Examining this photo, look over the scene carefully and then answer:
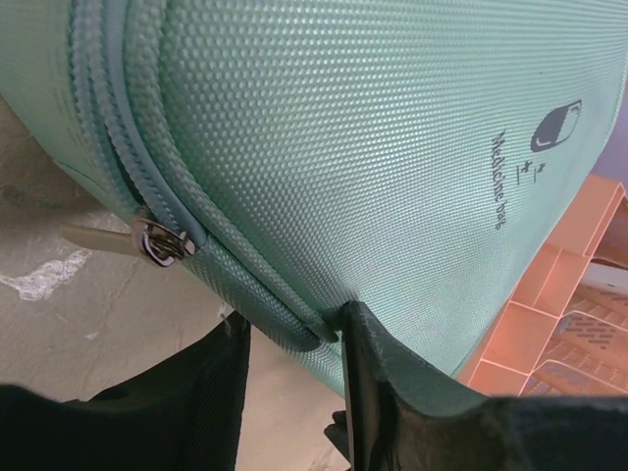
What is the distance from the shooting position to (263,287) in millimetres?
119

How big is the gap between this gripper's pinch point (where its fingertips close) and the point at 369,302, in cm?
2.3

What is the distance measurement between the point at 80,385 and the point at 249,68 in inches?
6.32

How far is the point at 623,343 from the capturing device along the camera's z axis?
649 mm

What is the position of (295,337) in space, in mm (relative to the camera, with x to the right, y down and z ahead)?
(-6, 32, 132)

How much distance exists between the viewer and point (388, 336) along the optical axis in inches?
4.47

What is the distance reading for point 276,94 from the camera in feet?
0.318

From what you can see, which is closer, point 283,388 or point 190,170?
point 190,170

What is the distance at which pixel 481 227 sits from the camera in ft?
0.618

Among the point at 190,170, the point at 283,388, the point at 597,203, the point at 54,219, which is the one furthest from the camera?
the point at 597,203

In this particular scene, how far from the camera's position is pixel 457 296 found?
0.655 feet

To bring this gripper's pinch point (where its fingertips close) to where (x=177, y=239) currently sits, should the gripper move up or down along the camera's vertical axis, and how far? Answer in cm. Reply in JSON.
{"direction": "up", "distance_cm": 2.5}

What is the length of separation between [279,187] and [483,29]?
0.310ft

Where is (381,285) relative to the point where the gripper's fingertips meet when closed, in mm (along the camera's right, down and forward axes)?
(28, -9, 3)

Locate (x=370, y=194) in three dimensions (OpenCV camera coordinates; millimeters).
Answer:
(17, -12, 130)

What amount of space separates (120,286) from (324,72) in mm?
126

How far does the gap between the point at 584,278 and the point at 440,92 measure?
0.474m

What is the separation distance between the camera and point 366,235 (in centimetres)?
13.5

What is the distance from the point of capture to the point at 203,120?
8.9cm

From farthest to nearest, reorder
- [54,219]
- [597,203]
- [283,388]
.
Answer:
[597,203], [283,388], [54,219]

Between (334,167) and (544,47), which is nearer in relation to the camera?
(334,167)

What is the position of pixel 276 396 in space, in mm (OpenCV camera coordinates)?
(-26, 113, 294)

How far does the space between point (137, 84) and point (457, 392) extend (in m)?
0.082

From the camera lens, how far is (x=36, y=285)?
153 millimetres

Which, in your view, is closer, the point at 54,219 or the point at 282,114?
the point at 282,114

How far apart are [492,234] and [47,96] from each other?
181mm

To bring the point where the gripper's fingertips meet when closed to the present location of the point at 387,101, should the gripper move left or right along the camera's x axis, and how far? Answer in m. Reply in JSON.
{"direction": "right", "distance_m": 0.024}
